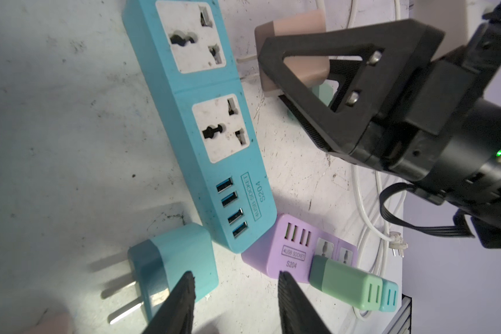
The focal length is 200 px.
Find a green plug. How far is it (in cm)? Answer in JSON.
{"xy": [343, 284], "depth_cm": 15.8}
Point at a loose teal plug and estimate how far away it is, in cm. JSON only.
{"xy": [176, 260], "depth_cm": 11.1}
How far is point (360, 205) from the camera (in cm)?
30.0
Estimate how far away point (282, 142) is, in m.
0.20
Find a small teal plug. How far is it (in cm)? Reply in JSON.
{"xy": [390, 296], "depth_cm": 18.2}
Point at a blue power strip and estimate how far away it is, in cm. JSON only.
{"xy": [204, 121], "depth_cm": 11.6}
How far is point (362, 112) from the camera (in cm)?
10.2
